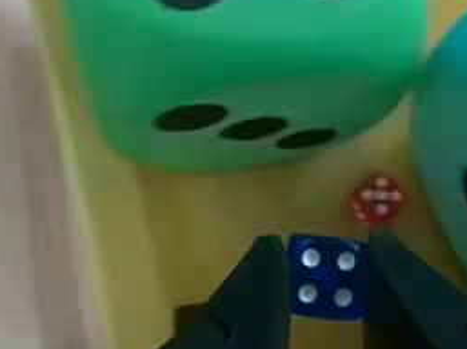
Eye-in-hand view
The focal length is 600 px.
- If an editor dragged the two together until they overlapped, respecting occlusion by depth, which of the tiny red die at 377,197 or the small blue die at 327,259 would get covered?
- The tiny red die
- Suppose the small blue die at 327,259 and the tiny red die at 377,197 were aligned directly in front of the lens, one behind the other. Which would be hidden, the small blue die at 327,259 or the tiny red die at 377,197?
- The tiny red die
